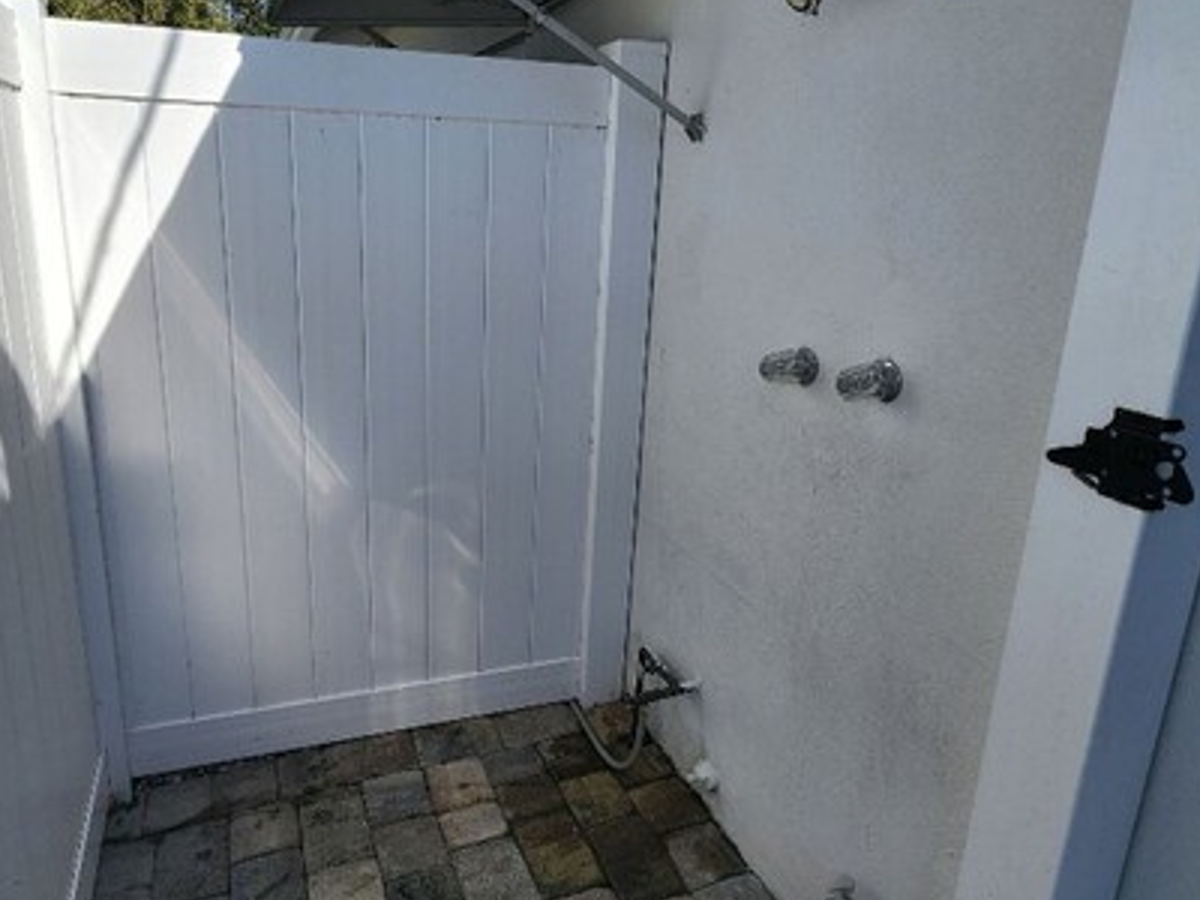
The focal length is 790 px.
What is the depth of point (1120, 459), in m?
0.894
